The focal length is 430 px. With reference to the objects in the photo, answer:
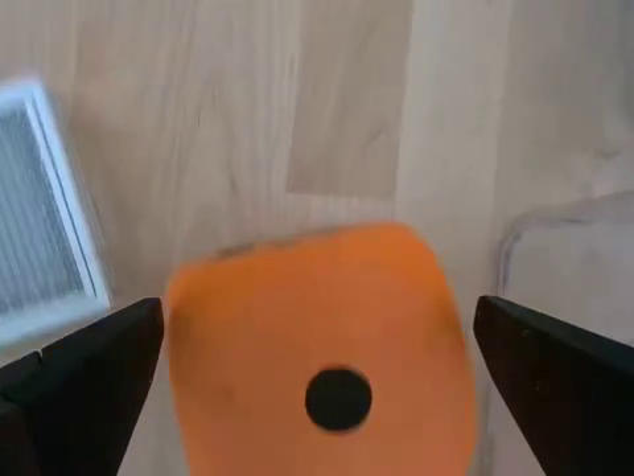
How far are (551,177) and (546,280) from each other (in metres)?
0.047

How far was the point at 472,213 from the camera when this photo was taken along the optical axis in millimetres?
199

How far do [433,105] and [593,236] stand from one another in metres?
0.097

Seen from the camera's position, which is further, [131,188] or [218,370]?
[131,188]

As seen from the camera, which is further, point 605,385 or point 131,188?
point 131,188

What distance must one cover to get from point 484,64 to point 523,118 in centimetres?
3.1

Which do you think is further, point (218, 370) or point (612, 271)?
point (612, 271)

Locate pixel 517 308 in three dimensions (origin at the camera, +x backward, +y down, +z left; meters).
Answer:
(-0.099, 0.016, -0.044)

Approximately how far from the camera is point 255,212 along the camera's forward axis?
18.1cm

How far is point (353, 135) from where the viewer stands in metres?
0.188

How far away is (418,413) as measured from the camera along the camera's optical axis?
115 millimetres

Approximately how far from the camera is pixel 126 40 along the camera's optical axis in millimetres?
170

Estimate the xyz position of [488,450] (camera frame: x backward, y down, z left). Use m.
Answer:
(-0.201, 0.097, -0.077)

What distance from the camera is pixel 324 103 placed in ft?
0.610

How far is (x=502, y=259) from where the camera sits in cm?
20.1

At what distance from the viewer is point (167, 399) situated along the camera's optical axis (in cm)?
17.5

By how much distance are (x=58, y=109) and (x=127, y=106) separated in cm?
2.8
